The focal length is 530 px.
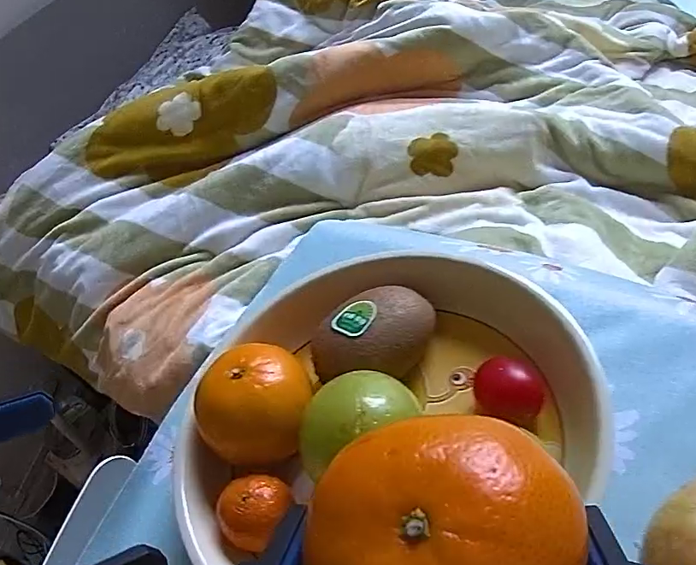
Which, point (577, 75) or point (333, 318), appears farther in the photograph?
point (577, 75)

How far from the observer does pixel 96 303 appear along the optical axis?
735 mm

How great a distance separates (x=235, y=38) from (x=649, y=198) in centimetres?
81.6

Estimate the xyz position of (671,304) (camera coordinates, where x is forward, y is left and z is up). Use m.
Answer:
(0.249, -0.175, -0.006)

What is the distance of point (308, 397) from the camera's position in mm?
235

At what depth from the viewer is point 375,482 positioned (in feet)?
0.294

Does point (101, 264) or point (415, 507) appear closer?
point (415, 507)

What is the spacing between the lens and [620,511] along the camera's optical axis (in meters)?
0.186

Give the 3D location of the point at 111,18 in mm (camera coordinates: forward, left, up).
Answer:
(1104, 607, 680)

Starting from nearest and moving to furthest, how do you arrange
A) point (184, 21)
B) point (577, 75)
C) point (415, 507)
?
point (415, 507)
point (577, 75)
point (184, 21)

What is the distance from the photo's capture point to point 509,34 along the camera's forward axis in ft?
2.453

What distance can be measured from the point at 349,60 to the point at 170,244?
37.9 centimetres

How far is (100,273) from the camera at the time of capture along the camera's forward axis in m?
0.740

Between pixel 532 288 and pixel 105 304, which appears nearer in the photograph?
pixel 532 288

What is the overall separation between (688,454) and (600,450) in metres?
0.061

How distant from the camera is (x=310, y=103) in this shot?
2.594ft

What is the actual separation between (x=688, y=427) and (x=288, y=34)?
3.168ft

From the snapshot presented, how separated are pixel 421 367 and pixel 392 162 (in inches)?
18.33

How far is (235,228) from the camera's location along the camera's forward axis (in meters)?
0.726

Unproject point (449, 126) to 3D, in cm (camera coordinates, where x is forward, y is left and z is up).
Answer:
(66.9, -12.6, 21.1)

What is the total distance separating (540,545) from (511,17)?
2.814ft

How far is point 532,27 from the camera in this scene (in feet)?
2.469

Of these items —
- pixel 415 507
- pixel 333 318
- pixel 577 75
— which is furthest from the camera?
pixel 577 75
